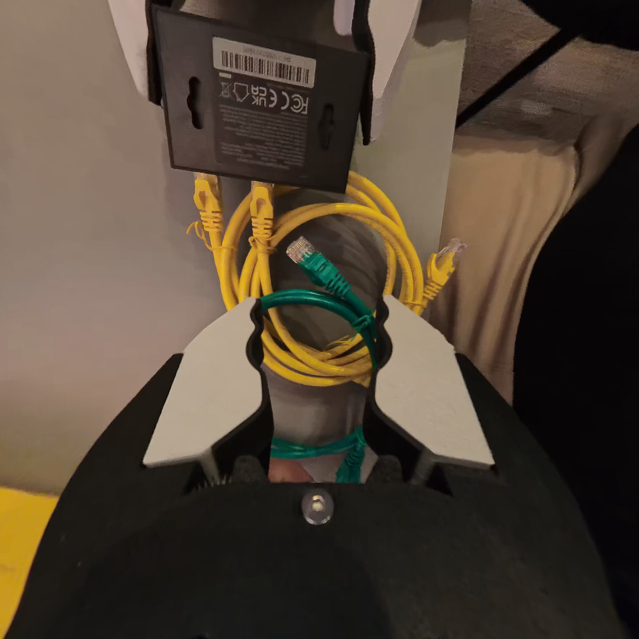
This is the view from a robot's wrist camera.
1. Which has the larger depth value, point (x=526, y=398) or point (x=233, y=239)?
Point (x=526, y=398).
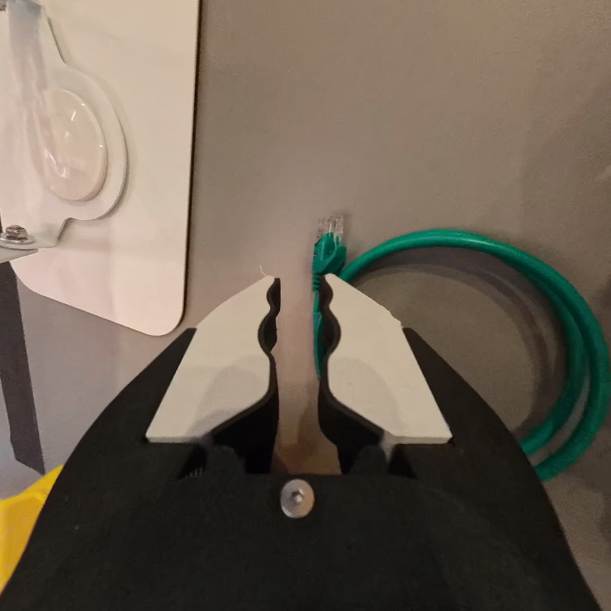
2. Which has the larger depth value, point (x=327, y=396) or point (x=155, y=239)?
Point (x=155, y=239).
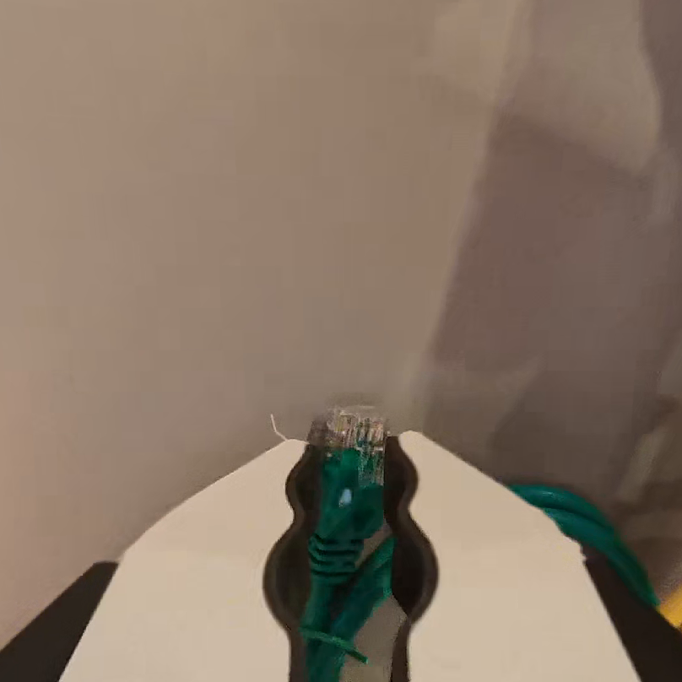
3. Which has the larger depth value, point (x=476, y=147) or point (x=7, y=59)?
Point (x=476, y=147).
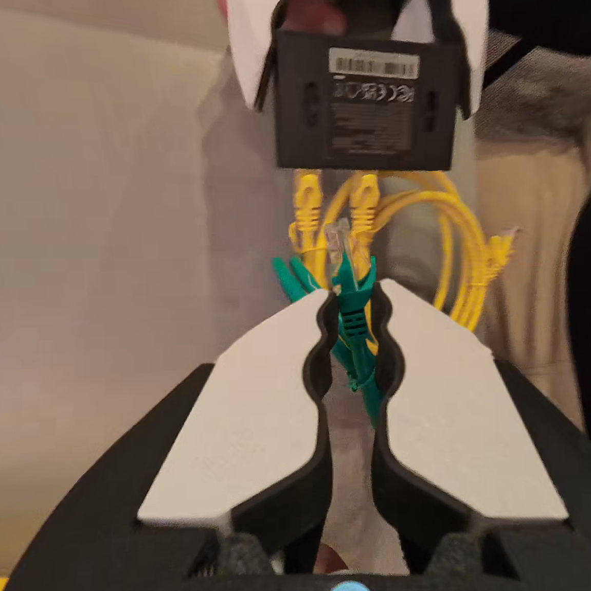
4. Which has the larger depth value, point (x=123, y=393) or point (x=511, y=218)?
Point (x=511, y=218).
